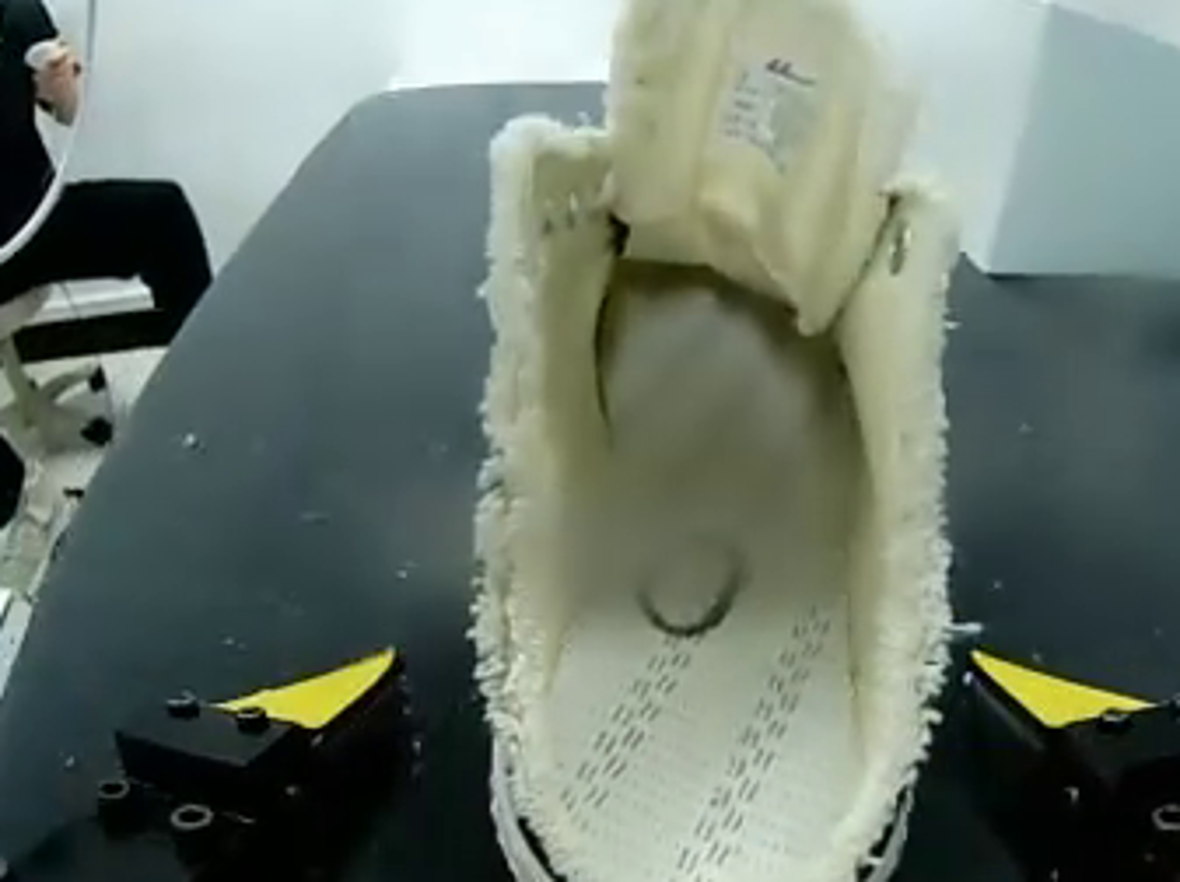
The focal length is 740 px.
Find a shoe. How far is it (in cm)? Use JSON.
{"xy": [712, 558], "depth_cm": 17.4}
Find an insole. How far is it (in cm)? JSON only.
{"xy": [698, 733], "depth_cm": 13.4}
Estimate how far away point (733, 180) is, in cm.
19.2
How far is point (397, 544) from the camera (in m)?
0.179
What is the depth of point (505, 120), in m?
0.499
